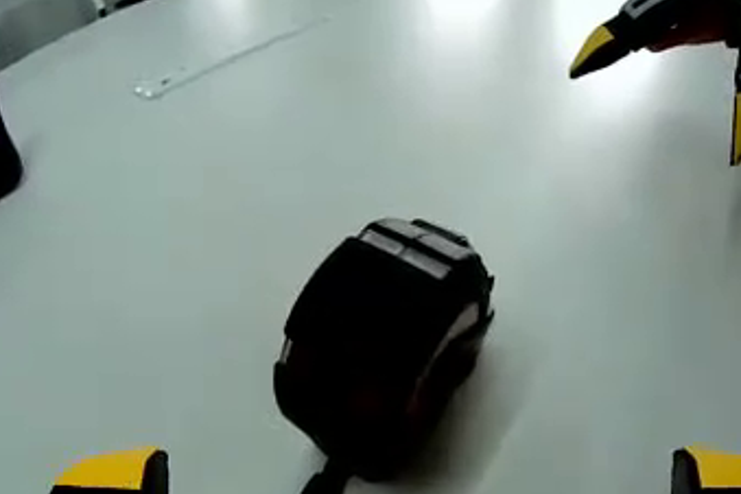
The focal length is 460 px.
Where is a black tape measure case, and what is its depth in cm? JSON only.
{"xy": [387, 324], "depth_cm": 12.6}
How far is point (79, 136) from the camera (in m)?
0.36
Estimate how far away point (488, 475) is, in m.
0.17
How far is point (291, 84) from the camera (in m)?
0.43
